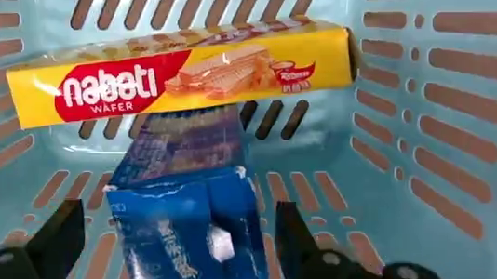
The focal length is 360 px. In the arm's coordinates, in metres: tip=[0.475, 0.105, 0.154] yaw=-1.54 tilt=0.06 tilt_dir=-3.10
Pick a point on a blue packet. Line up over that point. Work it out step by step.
Blue packet: at (190, 245)
Spot straight below the gripper: (181, 209)
Error right in the image ≈ 0.004 m
Error up in the image ≈ -0.003 m
Image right, in the arm's axes = (cos(yaw), sin(yaw)) = (cos(-1.54), sin(-1.54)) = (0.031, -1.000)
Image up, in the arm's axes = (-sin(yaw), cos(yaw)) = (1.000, 0.031)
Move = error right × image right + error up × image up = 0.004 × (0.031, -1.000) + (-0.003) × (1.000, 0.031) = (-0.003, -0.004) m
New position = tip + move = (0.475, 0.105) + (-0.003, -0.004) = (0.472, 0.101) m
Length of the move = √((-0.003)² + (-0.004)²) = 0.005 m
Lined up to begin with (within 0.02 m)? 0.005 < 0.02, so yes
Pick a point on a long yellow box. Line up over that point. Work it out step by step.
Long yellow box: at (181, 77)
Spot straight below the gripper: (181, 209)
Error right in the image ≈ -0.003 m
Error up in the image ≈ 0.049 m
Image right, in the arm's axes = (cos(yaw), sin(yaw)) = (cos(-1.54), sin(-1.54)) = (0.031, -1.000)
Image up, in the arm's axes = (-sin(yaw), cos(yaw)) = (1.000, 0.031)
Move = error right × image right + error up × image up = -0.003 × (0.031, -1.000) + 0.049 × (1.000, 0.031) = (0.049, 0.005) m
New position = tip + move = (0.475, 0.105) + (0.049, 0.005) = (0.524, 0.110) m
Length of the move = √(0.049² + 0.005²) = 0.049 m
Lined up to begin with (within 0.02 m)? 0.049 ≥ 0.02, so no
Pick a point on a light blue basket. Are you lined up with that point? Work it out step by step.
Light blue basket: at (423, 4)
Spot straight below the gripper: (181, 209)
Error right in the image ≈ 0.134 m
Error up in the image ≈ 0.090 m
Image right, in the arm's axes = (cos(yaw), sin(yaw)) = (cos(-1.54), sin(-1.54)) = (0.031, -1.000)
Image up, in the arm's axes = (-sin(yaw), cos(yaw)) = (1.000, 0.031)
Move = error right × image right + error up × image up = 0.134 × (0.031, -1.000) + 0.090 × (1.000, 0.031) = (0.094, -0.131) m
New position = tip + move = (0.475, 0.105) + (0.094, -0.131) = (0.569, -0.026) m
Length of the move = √(0.094² + (-0.131)²) = 0.161 m
Lined up (within 0.02 m)? 0.161 ≥ 0.02, so no
